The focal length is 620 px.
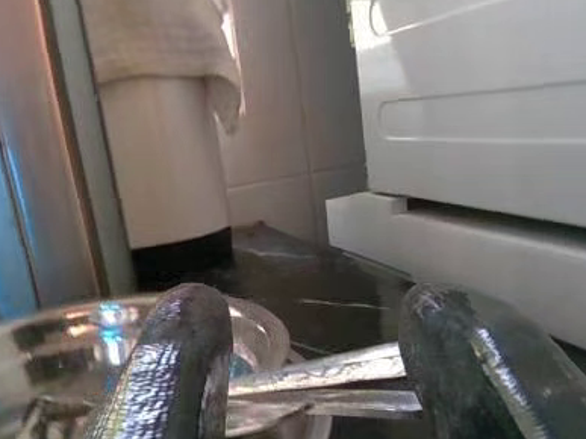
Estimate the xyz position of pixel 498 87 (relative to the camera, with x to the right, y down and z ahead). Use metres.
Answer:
(0.129, -0.083, 0.395)

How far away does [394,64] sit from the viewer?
1.654ft

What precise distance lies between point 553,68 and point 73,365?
0.30 m

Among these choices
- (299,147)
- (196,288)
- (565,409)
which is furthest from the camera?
(299,147)

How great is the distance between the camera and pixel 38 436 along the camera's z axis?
0.22 metres

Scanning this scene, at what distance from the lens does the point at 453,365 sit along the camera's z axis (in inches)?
3.11

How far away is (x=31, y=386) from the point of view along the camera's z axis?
0.757 feet

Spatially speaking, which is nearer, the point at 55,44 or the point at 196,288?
the point at 196,288

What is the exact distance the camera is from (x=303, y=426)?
7.33 inches

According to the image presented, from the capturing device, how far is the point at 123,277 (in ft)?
1.23

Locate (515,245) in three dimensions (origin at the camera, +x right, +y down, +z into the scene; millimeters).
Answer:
(143, 18, 397)

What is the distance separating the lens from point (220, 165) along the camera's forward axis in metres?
0.57

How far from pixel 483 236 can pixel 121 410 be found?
39.3cm

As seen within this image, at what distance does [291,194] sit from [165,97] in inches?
10.37

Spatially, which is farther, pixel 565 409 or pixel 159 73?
pixel 159 73

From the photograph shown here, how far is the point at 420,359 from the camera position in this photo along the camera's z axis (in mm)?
91

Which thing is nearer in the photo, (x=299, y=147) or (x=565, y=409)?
(x=565, y=409)

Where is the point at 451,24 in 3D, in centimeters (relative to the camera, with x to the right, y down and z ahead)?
(10.8, -13.2, 43.0)

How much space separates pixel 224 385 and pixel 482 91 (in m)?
0.37

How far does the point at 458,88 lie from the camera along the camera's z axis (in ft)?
1.42

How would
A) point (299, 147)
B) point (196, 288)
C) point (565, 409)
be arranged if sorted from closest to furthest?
point (565, 409), point (196, 288), point (299, 147)

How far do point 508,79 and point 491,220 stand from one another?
101mm

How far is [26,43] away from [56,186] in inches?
3.10
